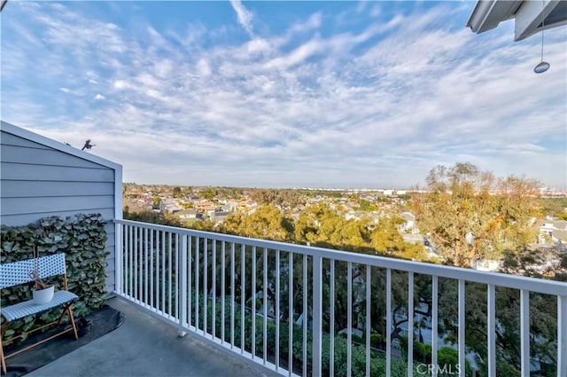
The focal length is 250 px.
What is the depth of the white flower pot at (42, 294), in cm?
216.2
